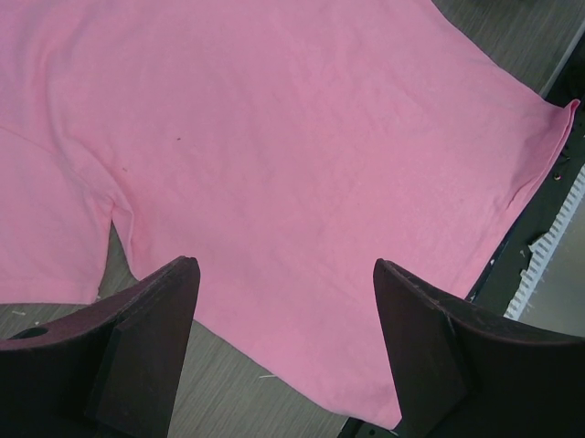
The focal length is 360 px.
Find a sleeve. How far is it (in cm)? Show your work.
Location: (53, 221)
Edge pixels: (55, 155), (55, 302)
Size in the image = 302 − 155 = 147 px
True size ≈ 13.7 cm
Distance = focal length × true size ÷ size in the image = 360 × 13.7 ÷ 147 = 33.6 cm
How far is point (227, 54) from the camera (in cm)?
37.9
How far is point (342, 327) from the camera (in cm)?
38.9
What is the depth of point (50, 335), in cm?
6.9
